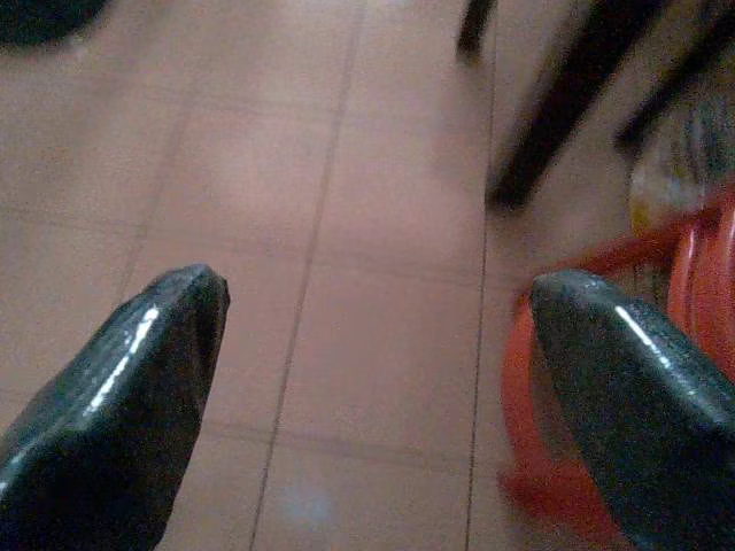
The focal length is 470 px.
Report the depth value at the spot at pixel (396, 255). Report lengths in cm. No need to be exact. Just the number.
83
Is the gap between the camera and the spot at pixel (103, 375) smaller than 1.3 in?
No.
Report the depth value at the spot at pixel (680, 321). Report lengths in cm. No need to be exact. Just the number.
33
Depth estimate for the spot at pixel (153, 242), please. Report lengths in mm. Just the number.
826
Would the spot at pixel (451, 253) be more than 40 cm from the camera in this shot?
Yes.
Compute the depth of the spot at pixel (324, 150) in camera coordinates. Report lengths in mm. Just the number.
892
